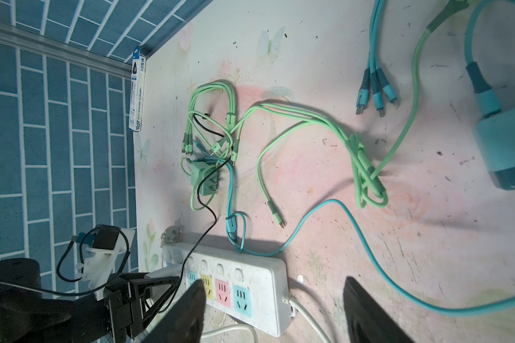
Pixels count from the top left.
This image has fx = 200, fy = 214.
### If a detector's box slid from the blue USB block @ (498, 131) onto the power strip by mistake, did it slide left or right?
Left.

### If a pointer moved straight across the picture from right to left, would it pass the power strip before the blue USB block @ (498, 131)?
No.

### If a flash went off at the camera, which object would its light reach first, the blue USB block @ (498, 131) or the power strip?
The blue USB block.

